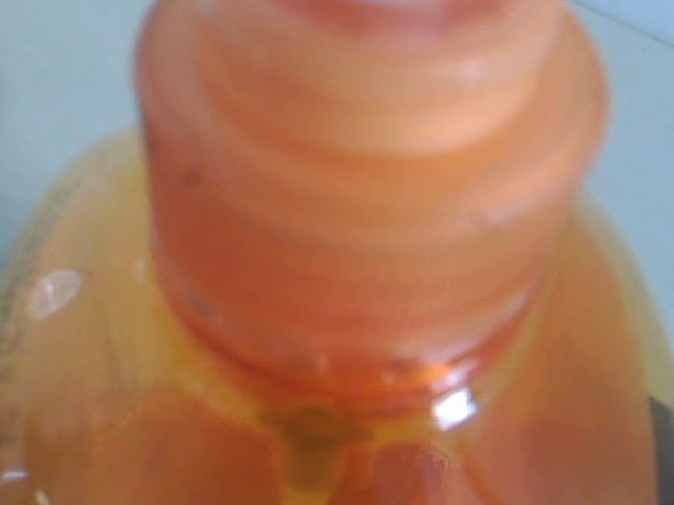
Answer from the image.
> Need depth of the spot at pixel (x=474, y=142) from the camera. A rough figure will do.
13 in
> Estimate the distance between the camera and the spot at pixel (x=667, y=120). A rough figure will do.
14 in
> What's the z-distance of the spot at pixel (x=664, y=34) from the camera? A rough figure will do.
15 in
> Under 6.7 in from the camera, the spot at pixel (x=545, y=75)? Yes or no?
no
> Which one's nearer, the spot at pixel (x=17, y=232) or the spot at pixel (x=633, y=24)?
the spot at pixel (x=17, y=232)
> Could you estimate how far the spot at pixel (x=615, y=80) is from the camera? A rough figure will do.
15 in
